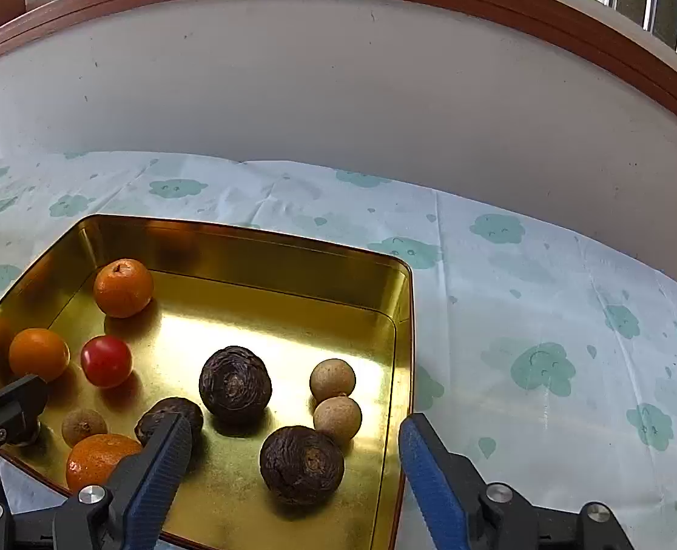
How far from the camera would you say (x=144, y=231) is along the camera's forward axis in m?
0.237

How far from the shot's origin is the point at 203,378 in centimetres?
17.3

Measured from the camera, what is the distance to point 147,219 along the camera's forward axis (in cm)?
23.1

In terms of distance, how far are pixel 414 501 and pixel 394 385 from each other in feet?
0.224

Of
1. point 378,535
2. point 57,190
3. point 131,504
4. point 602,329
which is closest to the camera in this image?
point 131,504

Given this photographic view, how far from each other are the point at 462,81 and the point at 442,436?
0.442 metres

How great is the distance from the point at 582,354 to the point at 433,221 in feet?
0.617

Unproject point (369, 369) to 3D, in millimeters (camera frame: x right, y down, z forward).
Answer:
(19, 56, 217)

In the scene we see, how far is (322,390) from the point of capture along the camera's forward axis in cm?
18.2

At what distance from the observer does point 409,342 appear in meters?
0.174

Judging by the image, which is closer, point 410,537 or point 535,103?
point 410,537

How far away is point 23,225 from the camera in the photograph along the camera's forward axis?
0.983 ft

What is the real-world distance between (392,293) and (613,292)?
0.925 feet

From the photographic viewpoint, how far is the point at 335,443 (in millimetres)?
162

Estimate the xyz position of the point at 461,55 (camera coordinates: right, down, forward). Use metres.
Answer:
(0.168, -0.292, 0.415)

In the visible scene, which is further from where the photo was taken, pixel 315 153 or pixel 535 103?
pixel 315 153

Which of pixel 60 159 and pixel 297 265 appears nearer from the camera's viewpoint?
pixel 297 265

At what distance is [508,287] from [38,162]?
643 mm

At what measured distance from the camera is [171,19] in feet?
1.413

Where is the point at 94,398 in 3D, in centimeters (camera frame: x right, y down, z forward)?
(-14.0, 6.8, 17.4)

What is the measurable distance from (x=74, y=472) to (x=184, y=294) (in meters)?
0.151

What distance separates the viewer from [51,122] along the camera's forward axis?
55.4 cm

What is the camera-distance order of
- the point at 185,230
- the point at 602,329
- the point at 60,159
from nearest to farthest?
1. the point at 185,230
2. the point at 602,329
3. the point at 60,159
